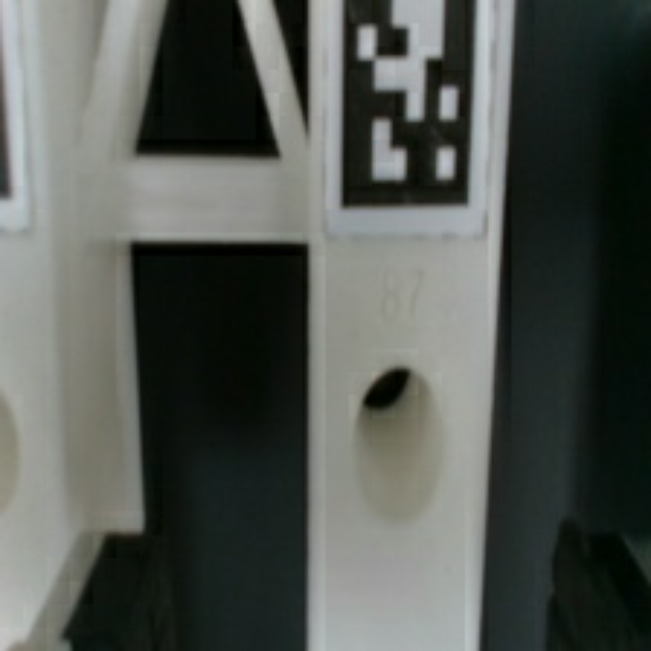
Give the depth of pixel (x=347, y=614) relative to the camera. 3.2 inches
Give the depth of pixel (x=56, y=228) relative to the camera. 2.9 inches
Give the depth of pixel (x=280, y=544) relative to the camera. 4.4 inches
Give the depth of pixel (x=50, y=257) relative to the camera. 2.8 inches
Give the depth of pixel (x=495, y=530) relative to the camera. 4.4 inches
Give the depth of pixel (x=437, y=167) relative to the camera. 2.8 inches
